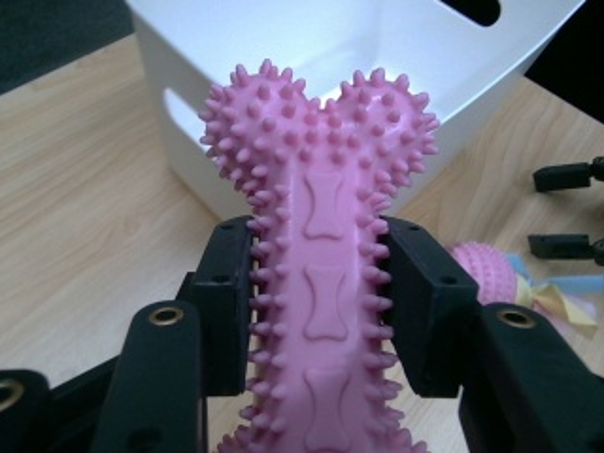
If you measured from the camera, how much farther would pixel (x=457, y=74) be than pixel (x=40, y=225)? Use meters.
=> 0.086
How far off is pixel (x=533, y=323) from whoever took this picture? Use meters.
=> 0.071
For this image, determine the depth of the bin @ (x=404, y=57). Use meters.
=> 0.397
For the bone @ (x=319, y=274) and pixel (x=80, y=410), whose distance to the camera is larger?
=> bone @ (x=319, y=274)
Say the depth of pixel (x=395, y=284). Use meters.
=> 0.089
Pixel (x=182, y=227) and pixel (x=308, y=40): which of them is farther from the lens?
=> pixel (x=308, y=40)
